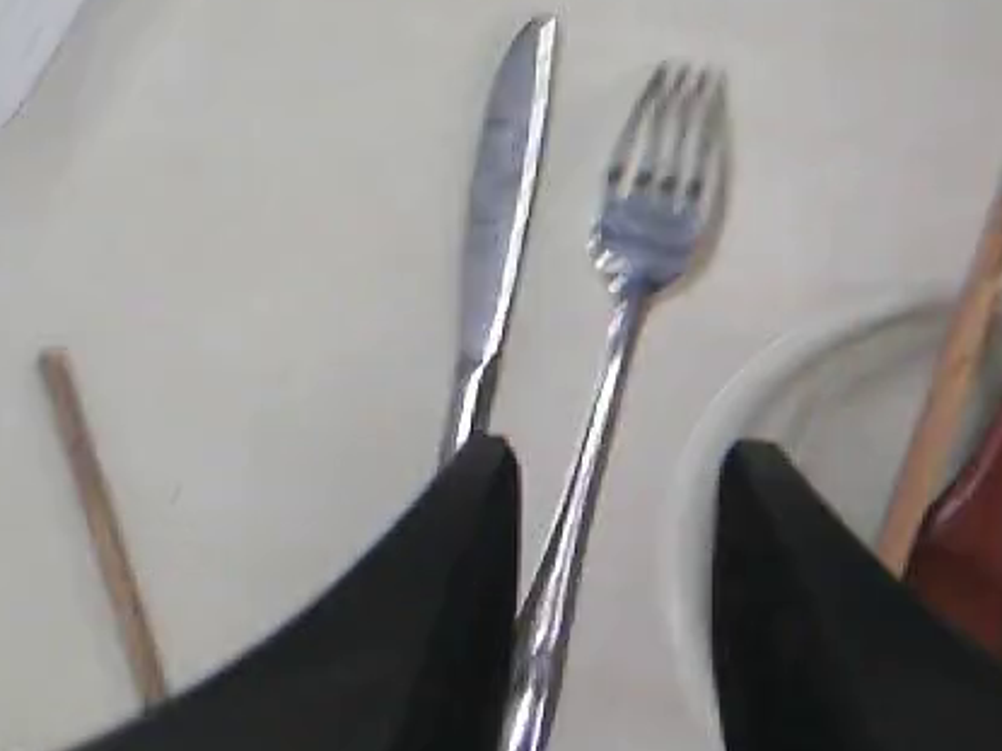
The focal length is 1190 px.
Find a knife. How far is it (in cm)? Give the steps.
Pixel: (510, 146)
Opposite edges: (466, 234), (523, 244)
Size in pixels = √((523 − 466)² + (244 − 234)²) = 58 px
Actual size ≈ 1.6 cm
Depth = focal length × actual size ÷ size in pixels = 1190 × 1.6 ÷ 58 = 32.8 cm
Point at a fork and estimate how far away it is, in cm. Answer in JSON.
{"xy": [667, 170], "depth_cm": 31.4}
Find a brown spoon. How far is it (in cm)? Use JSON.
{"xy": [966, 568], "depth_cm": 26.3}
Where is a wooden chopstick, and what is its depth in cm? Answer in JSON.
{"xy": [979, 303], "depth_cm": 23.9}
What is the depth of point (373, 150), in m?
0.341
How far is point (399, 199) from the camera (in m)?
0.337
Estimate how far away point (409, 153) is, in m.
0.338
